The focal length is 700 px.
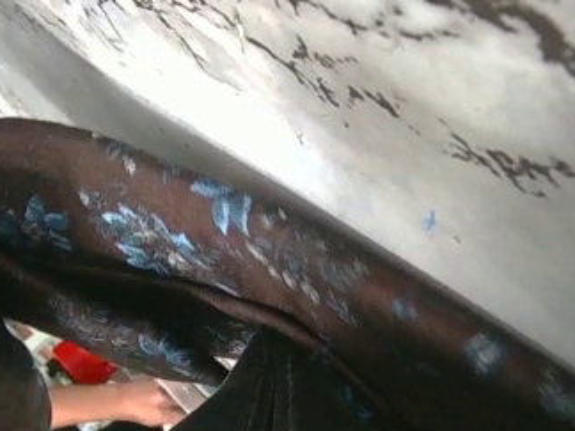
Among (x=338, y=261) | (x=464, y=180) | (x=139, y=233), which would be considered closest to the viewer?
(x=464, y=180)

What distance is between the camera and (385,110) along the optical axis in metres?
0.064

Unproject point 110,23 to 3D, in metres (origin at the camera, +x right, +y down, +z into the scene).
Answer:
(-0.026, -0.029, 0.107)

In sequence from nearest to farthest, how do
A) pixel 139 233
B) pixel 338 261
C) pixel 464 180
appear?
pixel 464 180, pixel 338 261, pixel 139 233

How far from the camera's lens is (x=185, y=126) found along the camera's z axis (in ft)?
0.374

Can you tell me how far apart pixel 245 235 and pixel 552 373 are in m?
0.048

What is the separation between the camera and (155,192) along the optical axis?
0.374 ft

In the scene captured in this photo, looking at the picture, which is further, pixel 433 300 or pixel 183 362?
pixel 183 362

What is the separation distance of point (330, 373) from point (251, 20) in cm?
6.1

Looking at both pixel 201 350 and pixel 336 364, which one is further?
pixel 201 350

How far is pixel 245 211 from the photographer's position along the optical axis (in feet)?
0.334

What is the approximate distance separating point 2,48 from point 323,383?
0.133 meters

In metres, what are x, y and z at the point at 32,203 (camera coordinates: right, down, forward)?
(-0.046, -0.002, 0.128)

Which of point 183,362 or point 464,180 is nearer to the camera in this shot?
point 464,180

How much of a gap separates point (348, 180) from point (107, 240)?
2.37 inches

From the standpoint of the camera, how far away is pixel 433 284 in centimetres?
8.1

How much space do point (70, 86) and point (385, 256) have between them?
100 mm

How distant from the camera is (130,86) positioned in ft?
0.398

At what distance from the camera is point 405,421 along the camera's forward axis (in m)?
0.099

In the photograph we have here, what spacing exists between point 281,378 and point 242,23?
0.061 m

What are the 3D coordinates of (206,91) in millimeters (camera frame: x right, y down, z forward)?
(-11, -17, 95)

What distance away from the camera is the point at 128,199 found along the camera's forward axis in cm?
11.8

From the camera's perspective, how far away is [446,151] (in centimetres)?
6.1
